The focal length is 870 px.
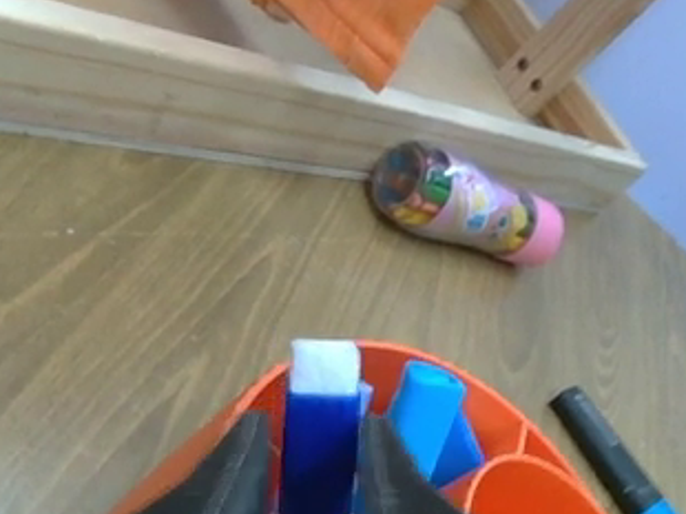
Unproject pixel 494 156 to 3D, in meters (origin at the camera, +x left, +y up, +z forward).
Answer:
(-0.093, 0.061, 0.533)

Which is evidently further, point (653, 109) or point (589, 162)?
point (653, 109)

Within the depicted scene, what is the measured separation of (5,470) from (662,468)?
384 mm

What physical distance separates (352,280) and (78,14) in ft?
0.563

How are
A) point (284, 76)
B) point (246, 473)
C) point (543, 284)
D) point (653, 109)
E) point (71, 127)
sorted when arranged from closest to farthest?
point (246, 473) < point (71, 127) < point (284, 76) < point (543, 284) < point (653, 109)

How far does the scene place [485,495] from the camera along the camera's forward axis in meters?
0.200

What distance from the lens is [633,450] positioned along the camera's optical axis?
488 millimetres

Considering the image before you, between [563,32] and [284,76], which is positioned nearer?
[284,76]

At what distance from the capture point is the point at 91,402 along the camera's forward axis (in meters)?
0.280

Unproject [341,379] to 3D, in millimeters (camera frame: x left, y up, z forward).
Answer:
(0, -21, 146)

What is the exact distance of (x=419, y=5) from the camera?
0.348m

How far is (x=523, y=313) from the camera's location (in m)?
0.506

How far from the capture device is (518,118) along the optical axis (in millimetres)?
708

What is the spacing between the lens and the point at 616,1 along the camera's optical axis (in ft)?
2.190

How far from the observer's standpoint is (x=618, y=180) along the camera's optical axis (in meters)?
0.662

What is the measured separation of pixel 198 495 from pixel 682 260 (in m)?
0.733

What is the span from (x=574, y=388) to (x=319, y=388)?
0.346 metres
